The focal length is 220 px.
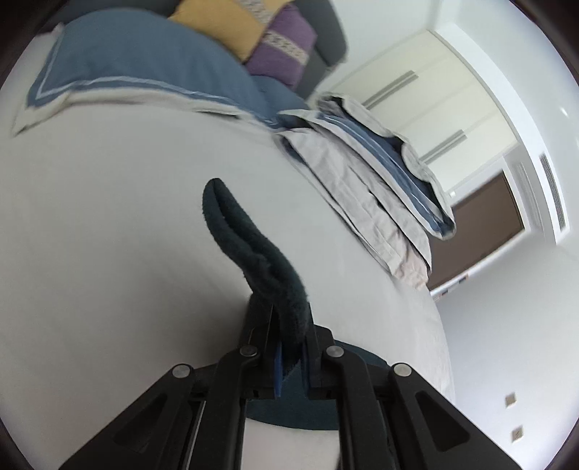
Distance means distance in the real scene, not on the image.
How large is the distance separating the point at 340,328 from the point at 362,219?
393 mm

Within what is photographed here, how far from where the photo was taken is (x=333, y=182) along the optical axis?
608 mm

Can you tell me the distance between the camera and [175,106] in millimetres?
317

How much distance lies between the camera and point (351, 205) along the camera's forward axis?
623 millimetres

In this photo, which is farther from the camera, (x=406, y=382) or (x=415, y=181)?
(x=415, y=181)

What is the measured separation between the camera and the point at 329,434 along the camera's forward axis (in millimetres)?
193

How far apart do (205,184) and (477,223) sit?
3.225m

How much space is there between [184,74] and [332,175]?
474mm

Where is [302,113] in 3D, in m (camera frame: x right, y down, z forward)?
(0.040, -0.430, 0.606)

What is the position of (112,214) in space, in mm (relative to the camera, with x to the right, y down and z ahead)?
(-165, -32, 156)

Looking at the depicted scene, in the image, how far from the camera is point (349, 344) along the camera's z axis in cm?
32.1

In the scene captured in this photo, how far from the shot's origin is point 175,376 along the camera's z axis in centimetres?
6.1

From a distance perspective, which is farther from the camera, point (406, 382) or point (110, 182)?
point (110, 182)

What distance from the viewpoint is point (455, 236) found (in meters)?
2.359

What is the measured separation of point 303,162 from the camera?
60.5 centimetres

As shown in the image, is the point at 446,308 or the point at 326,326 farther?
the point at 446,308

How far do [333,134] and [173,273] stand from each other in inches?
24.09
